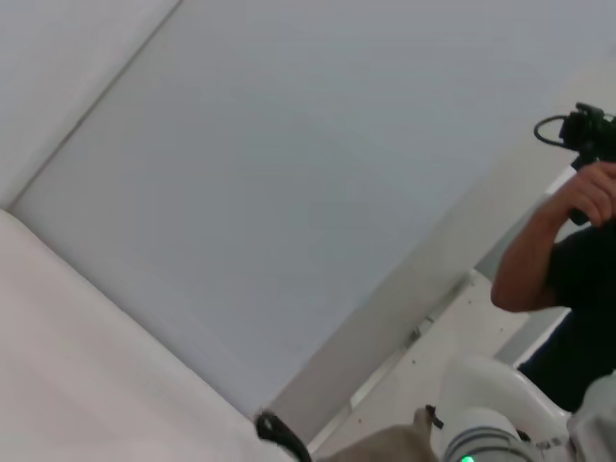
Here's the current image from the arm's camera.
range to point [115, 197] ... 26.8 inches
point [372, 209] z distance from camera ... 25.8 inches
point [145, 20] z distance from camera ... 25.1 inches
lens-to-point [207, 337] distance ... 27.1 inches
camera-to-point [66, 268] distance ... 27.1 inches
